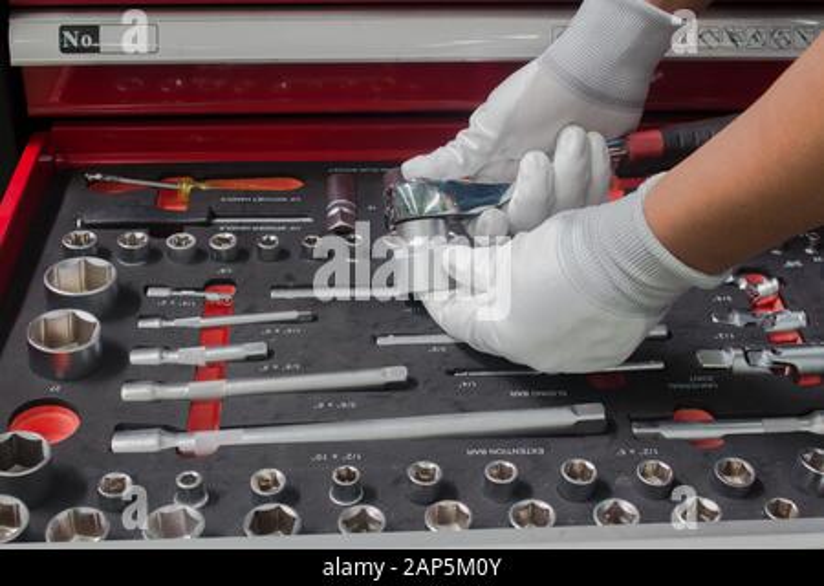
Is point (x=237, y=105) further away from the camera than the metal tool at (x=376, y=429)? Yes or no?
yes
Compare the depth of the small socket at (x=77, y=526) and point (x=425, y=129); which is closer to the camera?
the small socket at (x=77, y=526)
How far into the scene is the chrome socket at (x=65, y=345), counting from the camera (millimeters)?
967 mm
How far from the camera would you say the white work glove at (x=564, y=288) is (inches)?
35.7 in
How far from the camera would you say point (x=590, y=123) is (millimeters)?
1054 mm
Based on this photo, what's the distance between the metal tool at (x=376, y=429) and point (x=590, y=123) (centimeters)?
25.5 cm
